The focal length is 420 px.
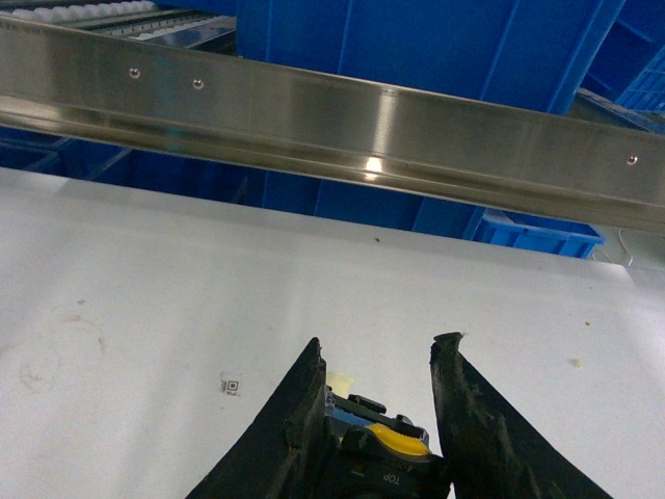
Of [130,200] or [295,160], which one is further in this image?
[130,200]

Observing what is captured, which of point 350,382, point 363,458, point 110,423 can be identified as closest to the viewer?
point 363,458

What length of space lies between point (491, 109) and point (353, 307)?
8.60 inches

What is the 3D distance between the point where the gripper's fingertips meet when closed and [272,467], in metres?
0.044

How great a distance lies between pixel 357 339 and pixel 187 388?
150 mm

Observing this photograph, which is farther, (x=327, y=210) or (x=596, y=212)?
(x=327, y=210)

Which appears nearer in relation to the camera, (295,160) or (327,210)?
(295,160)

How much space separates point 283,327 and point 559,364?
270mm

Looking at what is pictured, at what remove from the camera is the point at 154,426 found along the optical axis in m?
0.301

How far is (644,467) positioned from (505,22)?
38.4cm

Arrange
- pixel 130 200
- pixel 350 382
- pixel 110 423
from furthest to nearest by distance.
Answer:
pixel 130 200 → pixel 350 382 → pixel 110 423

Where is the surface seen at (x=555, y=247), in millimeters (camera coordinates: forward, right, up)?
(1045, 541, 19)

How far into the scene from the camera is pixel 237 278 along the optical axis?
416mm

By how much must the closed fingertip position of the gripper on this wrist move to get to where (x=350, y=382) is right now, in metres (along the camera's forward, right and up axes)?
(0.249, 0.000, -0.083)

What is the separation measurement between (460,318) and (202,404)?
258mm

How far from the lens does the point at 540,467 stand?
63 millimetres

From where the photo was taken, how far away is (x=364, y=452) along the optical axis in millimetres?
81

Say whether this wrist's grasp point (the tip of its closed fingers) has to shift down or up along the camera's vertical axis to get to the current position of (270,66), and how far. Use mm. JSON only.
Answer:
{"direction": "up", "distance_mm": 181}

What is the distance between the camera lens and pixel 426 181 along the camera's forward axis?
41.6cm

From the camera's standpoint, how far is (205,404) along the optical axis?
1.042ft

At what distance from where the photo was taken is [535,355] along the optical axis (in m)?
0.410

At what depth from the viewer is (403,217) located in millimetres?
775

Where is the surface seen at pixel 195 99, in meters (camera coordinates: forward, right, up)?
(0.376, -0.129, 0.141)

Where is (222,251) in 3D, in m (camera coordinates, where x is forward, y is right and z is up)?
(0.441, -0.123, 0.005)

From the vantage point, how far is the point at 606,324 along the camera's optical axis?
1.492 ft

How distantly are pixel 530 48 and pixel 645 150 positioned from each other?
5.77 inches

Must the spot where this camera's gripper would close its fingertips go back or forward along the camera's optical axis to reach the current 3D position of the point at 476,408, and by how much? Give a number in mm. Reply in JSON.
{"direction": "back", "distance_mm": 27}
